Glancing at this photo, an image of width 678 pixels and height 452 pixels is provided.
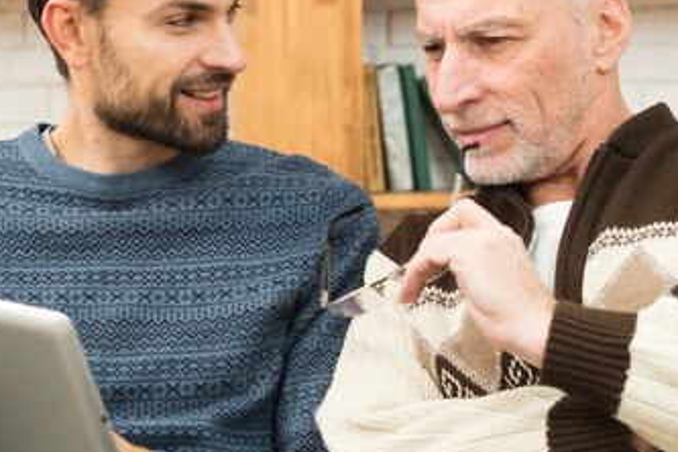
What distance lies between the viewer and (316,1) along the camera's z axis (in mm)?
3024

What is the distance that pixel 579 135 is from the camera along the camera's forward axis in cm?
173

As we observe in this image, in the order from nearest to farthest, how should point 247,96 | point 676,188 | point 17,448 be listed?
point 17,448 < point 676,188 < point 247,96

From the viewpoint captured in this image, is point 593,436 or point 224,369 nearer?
point 593,436

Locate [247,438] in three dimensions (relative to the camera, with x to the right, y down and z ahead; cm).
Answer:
(-10, 24, 173)

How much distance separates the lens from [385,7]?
11.1 feet

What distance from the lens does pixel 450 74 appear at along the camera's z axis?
169 cm

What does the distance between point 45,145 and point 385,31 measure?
1.60 metres

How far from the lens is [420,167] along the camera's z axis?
3157mm

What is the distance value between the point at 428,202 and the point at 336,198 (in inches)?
49.9

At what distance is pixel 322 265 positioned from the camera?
5.84 feet

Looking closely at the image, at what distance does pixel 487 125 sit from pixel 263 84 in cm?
136

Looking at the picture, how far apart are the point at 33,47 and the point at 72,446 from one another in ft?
7.35

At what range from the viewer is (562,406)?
4.86 feet

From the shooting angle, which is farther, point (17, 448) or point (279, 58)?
point (279, 58)

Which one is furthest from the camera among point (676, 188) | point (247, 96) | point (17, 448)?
point (247, 96)

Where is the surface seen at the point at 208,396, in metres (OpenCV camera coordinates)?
(-0.15, 0.19, 1.73)

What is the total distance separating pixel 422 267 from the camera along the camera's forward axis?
1.53 metres

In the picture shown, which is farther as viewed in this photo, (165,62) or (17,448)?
(165,62)

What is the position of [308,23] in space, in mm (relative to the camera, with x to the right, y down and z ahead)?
(-60, -396, 3028)

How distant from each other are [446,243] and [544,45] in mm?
321

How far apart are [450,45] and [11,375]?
2.16 feet

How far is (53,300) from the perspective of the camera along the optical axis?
5.76 feet
